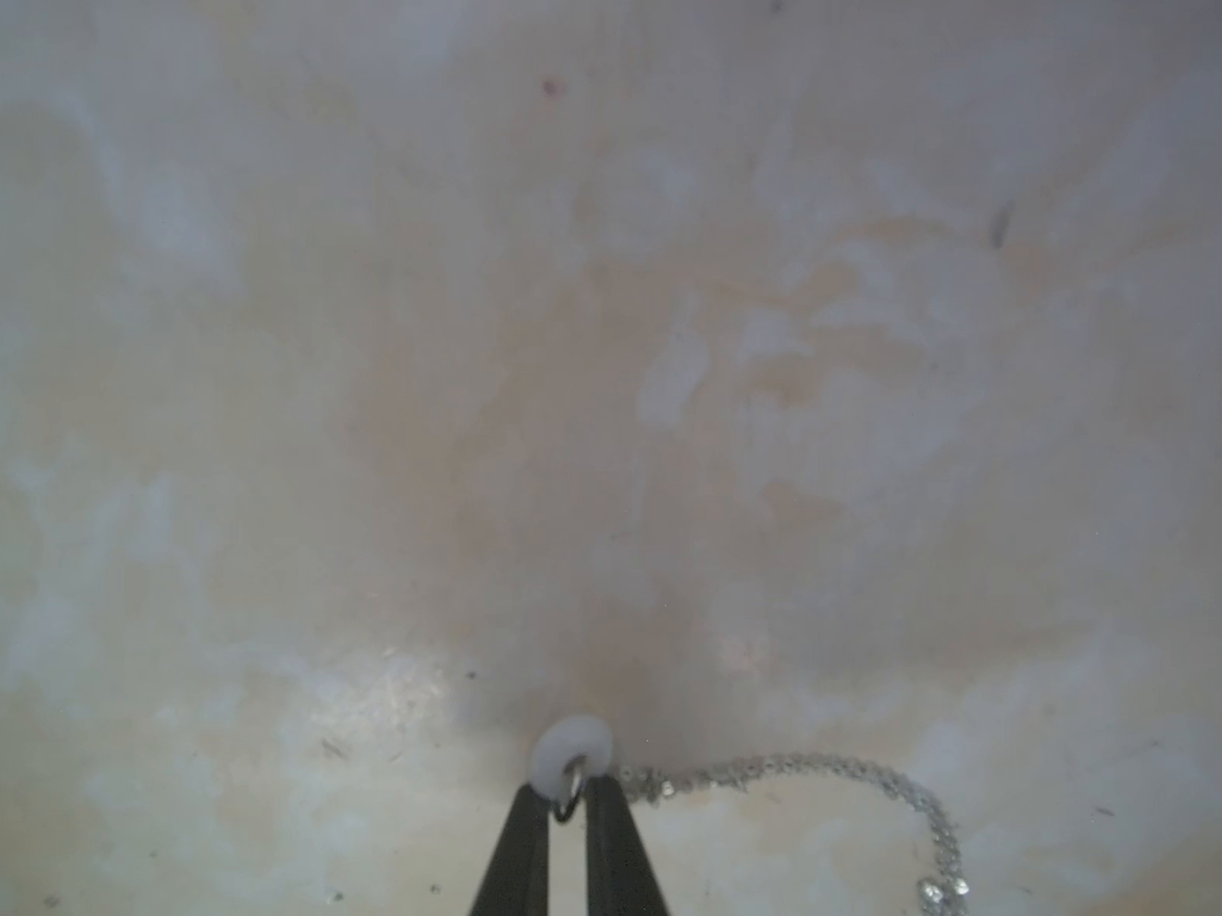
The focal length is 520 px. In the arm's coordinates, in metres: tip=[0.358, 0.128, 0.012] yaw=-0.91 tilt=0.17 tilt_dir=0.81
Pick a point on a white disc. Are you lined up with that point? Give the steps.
White disc: pixel (572, 744)
Going straight down, the gripper lands at: (566, 780)
Error right in the picture ≈ 0.001 m
Error up in the picture ≈ 0.007 m
Picture right, in the arm's axes = (cos(yaw), sin(yaw)) = (cos(-0.91), sin(-0.91)) = (0.614, -0.790)
Picture up, in the arm's axes = (-sin(yaw), cos(yaw)) = (0.790, 0.614)
Move = error right × picture right + error up × picture up = 0.001 × (0.614, -0.790) + 0.007 × (0.790, 0.614) = (0.006, 0.004) m
Target = tip + move = (0.358, 0.128) + (0.006, 0.004) = (0.364, 0.132) m
Distance to move = √(0.006² + 0.004²) = 0.007 m
Lined up (within 0.02 m)? 0.007 < 0.02, so yes
